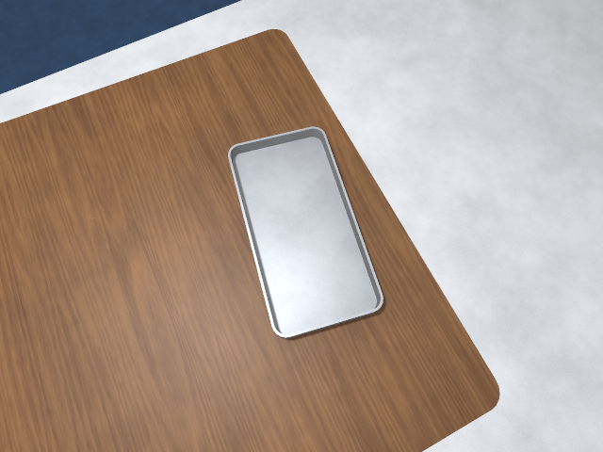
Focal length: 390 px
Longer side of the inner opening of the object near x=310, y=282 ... 6.5 in
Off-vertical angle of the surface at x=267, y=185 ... 90°
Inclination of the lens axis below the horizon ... 71°
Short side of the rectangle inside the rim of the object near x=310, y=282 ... 3.3 in
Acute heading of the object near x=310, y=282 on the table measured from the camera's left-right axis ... 74°
